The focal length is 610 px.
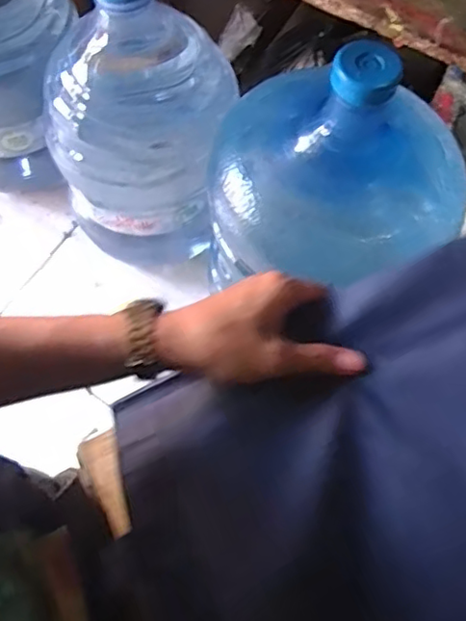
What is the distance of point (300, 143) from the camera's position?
0.581 metres

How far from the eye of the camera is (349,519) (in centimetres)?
44.7

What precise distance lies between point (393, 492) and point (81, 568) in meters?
0.218

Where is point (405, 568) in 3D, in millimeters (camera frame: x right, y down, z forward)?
(106, 151, 436)

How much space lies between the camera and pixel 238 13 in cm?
92.5

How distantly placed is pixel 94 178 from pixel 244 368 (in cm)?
39.6

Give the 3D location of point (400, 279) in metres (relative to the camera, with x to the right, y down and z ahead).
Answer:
(0.117, -0.026, 0.442)

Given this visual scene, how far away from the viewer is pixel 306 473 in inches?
17.93

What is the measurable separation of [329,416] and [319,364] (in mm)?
37

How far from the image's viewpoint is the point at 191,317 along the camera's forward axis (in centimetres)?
42.6

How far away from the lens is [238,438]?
46.2cm

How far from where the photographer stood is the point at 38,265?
95.4 cm

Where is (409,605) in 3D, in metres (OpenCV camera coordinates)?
(0.107, 0.170, 0.434)

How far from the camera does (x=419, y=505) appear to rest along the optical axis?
435mm

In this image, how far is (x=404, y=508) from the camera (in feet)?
1.438

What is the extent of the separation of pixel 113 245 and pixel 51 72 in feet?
0.919
